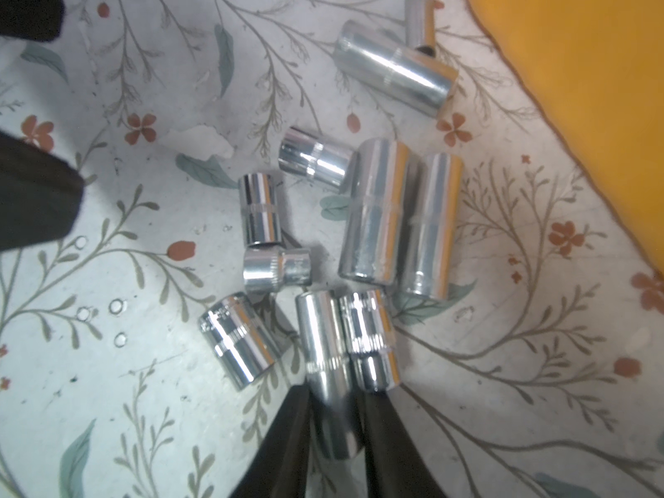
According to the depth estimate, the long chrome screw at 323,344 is 93 millimeters from the camera.
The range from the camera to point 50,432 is 103 millimeters.
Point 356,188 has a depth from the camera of 99 millimeters.
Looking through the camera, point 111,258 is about 113 millimeters away.
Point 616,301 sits 104 millimeters from the camera.
